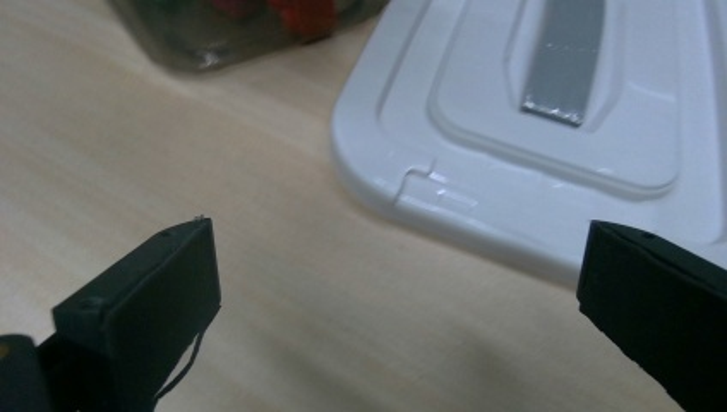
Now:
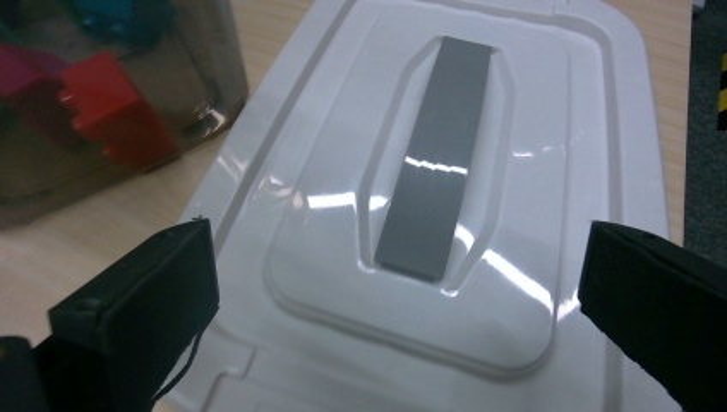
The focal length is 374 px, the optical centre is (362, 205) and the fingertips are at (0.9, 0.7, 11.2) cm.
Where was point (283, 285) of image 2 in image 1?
[449, 114]
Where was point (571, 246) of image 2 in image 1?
[688, 110]
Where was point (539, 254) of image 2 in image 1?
[662, 110]
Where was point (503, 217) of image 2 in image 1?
[628, 82]
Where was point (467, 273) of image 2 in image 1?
[602, 120]
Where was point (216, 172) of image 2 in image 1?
[372, 47]
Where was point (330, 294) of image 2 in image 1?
[487, 125]
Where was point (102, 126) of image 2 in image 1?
out of view
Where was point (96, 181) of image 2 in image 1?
[264, 46]
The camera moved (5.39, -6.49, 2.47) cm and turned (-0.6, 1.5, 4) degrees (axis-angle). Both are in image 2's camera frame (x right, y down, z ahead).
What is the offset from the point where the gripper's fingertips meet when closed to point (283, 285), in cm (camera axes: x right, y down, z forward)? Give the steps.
In image 1: (449, 114)
Lens distortion: small
Corrected for the turn = (449, 114) rotated by (0.6, -1.5, -4) degrees = (432, 105)
Disparity in y = 105 - 285 = -180 px
Pixels from centre = 105 - 205 = -100 px
Depth = (focal length · move down - pixels from centre · move ahead) / disparity = (374 · (-6.49) - (-100) · 2.47) / (-180) = (-2427.26 - (-247)) / (-180) = -2180.26 / (-180) = 12.1 cm
Right of the camera = (x - centre x) · depth / focal length = (283 - 362) · 12.1 / 374 = -2.6 cm
Down from the camera = (y - centre y) · depth / focal length = (285 - 205) · 12.1 / 374 = 2.6 cm
Offset = (right, down, depth) - fingertips = (-2.6, 2.6, 12.1) - (0.9, 0.7, 11.2) = (-3.5, 1.9, 0.9) cm
Between the fingers? no
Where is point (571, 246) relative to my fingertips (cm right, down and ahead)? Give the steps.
In image 1: (688, 110)
Lens distortion: small
Corrected for the turn = (688, 110) rotated by (0.6, -1.5, -4) degrees = (665, 86)
Disparity in y = 86 - 246 = -160 px
Pixels from centre = 86 - 205 = -119 px
Depth = (focal length · move down - pixels from centre · move ahead) / disparity = (374 · (-6.49) - (-119) · 2.47) / (-160) = (-2427.26 - (-293.93)) / (-160) = -2133.33 / (-160) = 13.3 cm
Right of the camera = (x - centre x) · depth / focal length = (571 - 362) · 13.3 / 374 = 7.4 cm
Down from the camera = (y - centre y) · depth / focal length = (246 - 205) · 13.3 / 374 = 1.5 cm
Offset = (right, down, depth) - fingertips = (7.4, 1.5, 13.3) - (0.9, 0.7, 11.2) = (6.5, 0.8, 2.1) cm
Between the fingers? no
